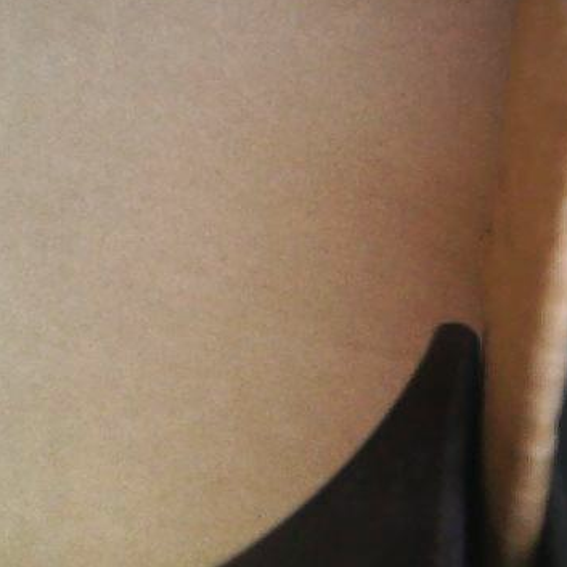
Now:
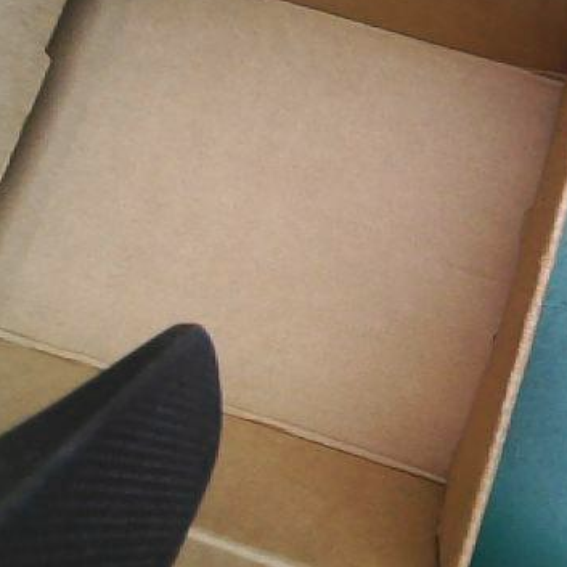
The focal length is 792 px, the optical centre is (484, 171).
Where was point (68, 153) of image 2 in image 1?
out of view
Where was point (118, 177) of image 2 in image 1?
out of view
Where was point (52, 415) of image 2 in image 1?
on the gripper
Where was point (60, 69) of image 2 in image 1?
out of view
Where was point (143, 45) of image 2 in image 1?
out of view
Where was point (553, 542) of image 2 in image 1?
out of view
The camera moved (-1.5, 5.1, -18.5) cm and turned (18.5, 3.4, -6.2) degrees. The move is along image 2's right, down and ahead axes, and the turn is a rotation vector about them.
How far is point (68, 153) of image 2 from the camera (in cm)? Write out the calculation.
In image 1: out of view, so can't triangulate
Depth: about 34.9 cm
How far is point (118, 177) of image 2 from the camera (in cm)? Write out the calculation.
In image 1: out of view, so can't triangulate
Depth: about 34.7 cm
